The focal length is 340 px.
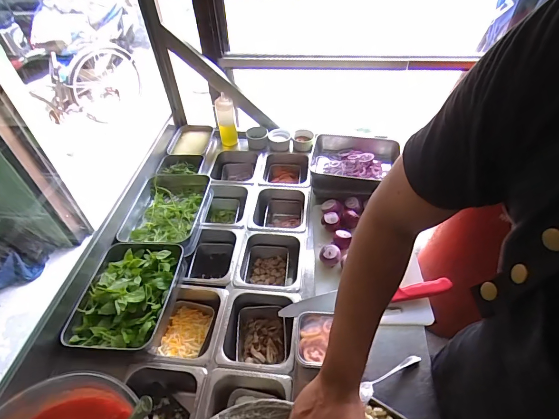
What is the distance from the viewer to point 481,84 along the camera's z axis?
0.270m

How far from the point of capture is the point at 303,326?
68.7 cm

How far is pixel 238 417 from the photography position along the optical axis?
0.500 metres

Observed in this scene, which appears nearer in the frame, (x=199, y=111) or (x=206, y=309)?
(x=206, y=309)

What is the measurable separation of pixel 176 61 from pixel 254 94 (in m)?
0.300

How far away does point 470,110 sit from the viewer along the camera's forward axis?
0.922 feet

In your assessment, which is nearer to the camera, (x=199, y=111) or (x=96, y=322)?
(x=96, y=322)

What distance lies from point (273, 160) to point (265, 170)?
44 millimetres

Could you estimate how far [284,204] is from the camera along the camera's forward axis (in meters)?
1.045

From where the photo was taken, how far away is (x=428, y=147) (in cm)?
35.2

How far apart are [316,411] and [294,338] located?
0.721 ft

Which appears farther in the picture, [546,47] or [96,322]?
[96,322]

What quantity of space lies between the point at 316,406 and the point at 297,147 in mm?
820

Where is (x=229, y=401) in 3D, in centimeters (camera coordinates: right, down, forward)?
(-10.1, 38.8, 68.4)

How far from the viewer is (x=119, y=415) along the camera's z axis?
55.8cm

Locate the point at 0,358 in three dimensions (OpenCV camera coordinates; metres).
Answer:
(-1.206, 0.645, 1.469)

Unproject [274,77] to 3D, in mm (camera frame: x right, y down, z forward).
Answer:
(-18, -470, 1210)

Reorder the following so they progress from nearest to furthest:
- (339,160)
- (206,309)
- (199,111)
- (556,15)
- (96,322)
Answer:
(556,15), (96,322), (206,309), (339,160), (199,111)

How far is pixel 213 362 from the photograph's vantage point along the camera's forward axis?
0.675 m

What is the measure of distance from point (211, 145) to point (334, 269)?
25.41 inches

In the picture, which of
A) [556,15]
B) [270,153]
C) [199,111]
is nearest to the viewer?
[556,15]

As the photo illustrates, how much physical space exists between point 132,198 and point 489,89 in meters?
0.864

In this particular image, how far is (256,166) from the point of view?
3.672 feet
